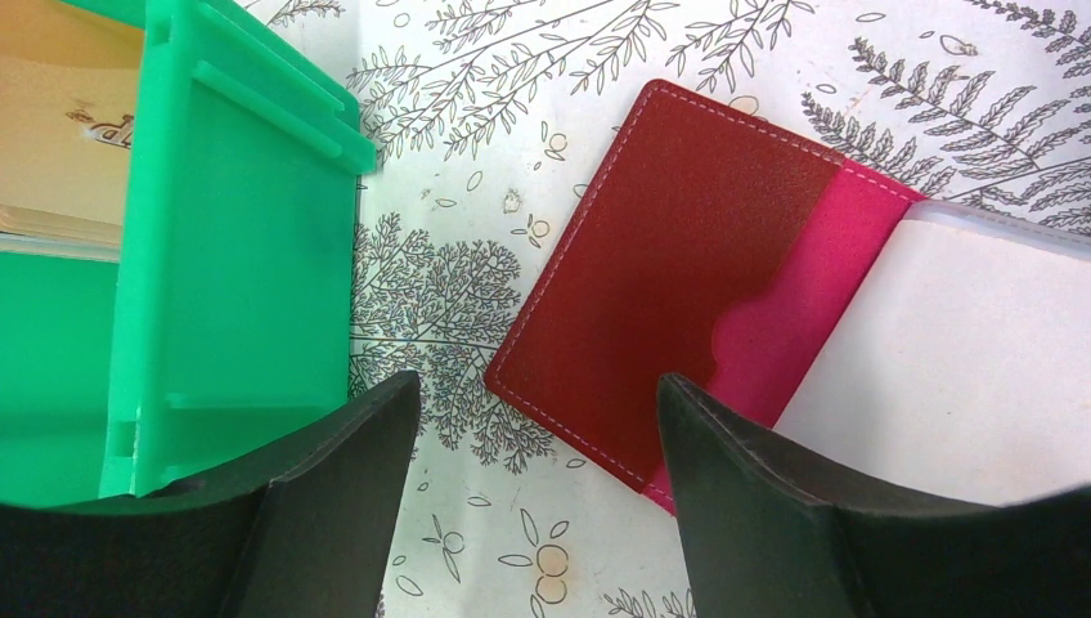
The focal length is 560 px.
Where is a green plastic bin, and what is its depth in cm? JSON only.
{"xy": [175, 348], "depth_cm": 11.7}
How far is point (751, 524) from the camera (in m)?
0.09
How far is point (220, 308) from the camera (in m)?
0.13
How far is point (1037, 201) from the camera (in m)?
0.14
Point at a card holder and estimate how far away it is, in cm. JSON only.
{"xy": [732, 224], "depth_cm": 15.2}
